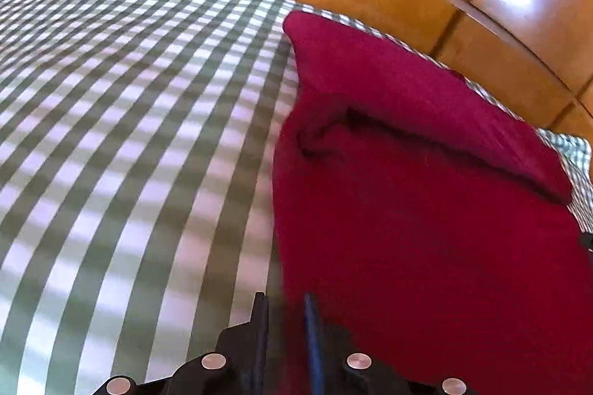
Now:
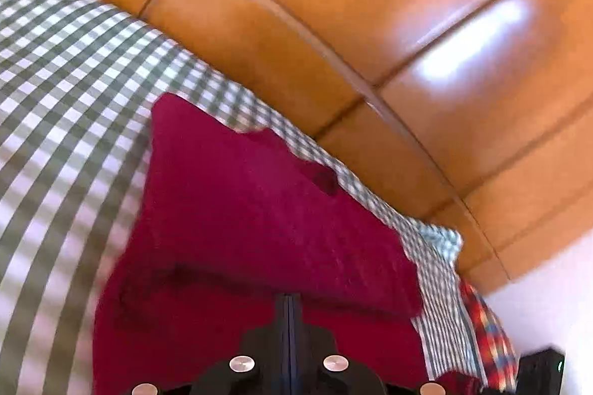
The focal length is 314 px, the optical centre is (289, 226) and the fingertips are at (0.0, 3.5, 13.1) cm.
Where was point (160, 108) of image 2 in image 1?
[290, 20]
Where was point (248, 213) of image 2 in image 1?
[397, 80]
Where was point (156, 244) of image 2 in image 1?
[322, 91]
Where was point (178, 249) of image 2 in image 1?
[343, 94]
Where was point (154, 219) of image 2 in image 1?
[314, 78]
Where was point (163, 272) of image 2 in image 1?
[333, 115]
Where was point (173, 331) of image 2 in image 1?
[351, 170]
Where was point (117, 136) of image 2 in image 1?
[258, 50]
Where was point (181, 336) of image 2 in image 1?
[359, 174]
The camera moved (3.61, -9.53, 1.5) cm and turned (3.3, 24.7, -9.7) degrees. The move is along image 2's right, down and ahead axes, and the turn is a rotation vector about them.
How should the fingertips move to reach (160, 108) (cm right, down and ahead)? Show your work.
Same point in image 1: (290, 20)
Lens distortion: too large to triangulate
Depth ≈ 27.3 cm
Right of the camera ≈ -12.6 cm
Down from the camera ≈ -11.6 cm
Offset = (right, down, depth) - fingertips = (-12.6, -11.6, 27.3) - (0.0, 3.5, 13.1) = (-12.6, -15.1, 14.2) cm
Between the fingers? no
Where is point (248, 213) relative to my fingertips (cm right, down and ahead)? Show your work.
Same point in image 1: (397, 80)
Lens distortion: too large to triangulate
Depth ≈ 28.5 cm
Right of the camera = (x - centre x) × depth / focal length = (248 - 289) × 28.5 / 314 = -3.7 cm
Down from the camera = (y - centre y) × depth / focal length = (213 - 226) × 28.5 / 314 = -1.2 cm
Offset = (right, down, depth) - fingertips = (-3.7, -1.2, 28.5) - (0.0, 3.5, 13.1) = (-3.7, -4.7, 15.4) cm
Between the fingers? no
